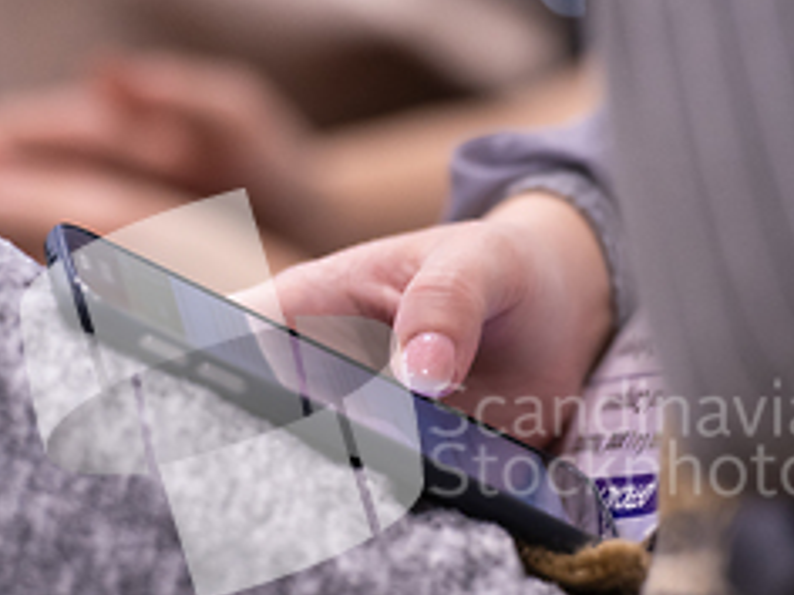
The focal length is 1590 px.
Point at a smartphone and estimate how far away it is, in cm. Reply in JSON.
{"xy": [321, 381], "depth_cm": 34.3}
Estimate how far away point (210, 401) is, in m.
0.328
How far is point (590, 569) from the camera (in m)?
0.343
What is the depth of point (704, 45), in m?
0.247
